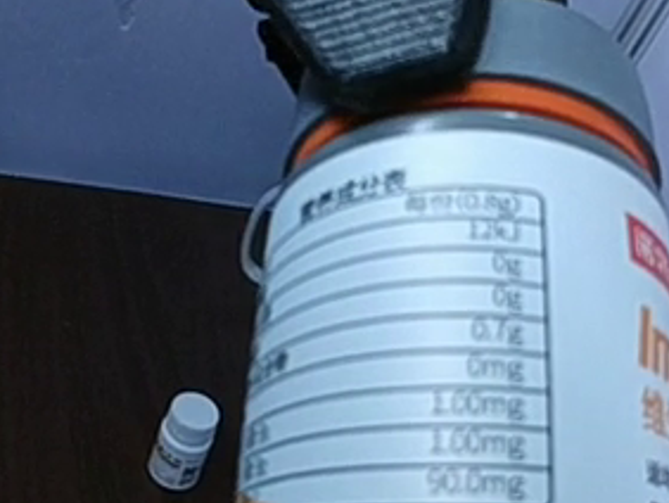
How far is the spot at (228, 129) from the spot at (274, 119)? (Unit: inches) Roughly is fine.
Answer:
2 in
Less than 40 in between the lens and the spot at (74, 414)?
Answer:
Yep
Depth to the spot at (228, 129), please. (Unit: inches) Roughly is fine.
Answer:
31 in
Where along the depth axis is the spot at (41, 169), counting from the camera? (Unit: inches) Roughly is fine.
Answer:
29 in
